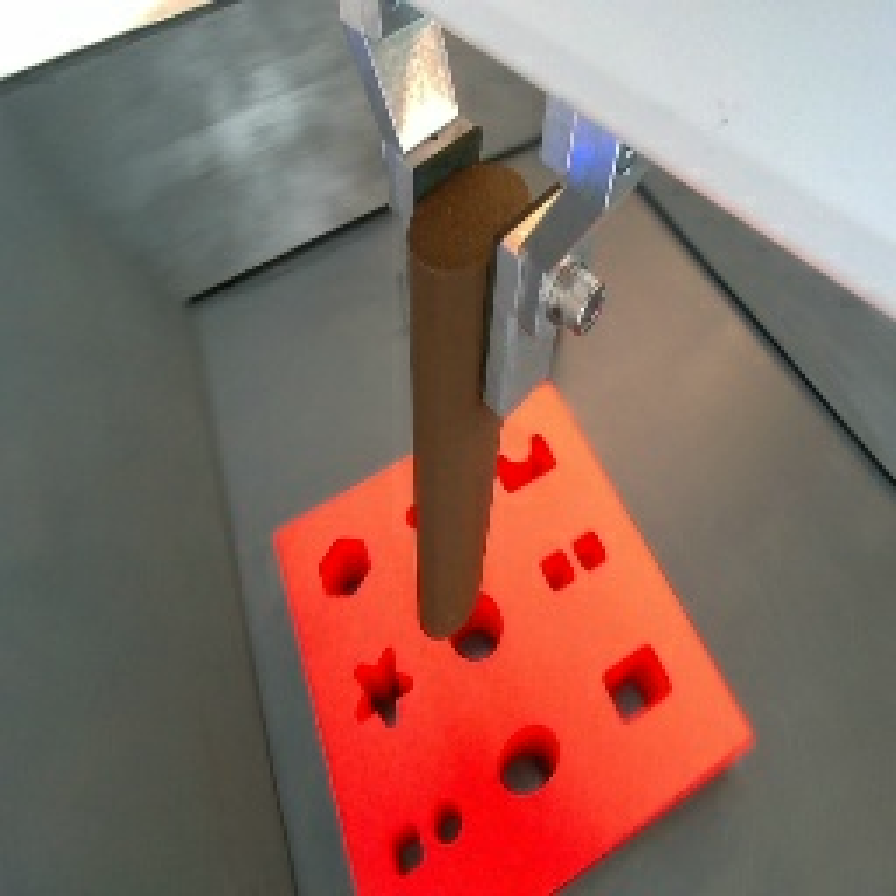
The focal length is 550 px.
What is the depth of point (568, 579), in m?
0.366
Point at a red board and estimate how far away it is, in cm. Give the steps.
Pixel: (579, 701)
Endpoints: (331, 758), (659, 570)
Span in pixels = sqrt((659 - 331)^2 + (758 - 570)^2) = 378 px
Real span: about 22.1 cm
Depth = focal length * real span / span in pixels = 550 * 22.1 / 378 = 32.2 cm
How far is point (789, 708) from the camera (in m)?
0.353
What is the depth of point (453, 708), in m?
0.324
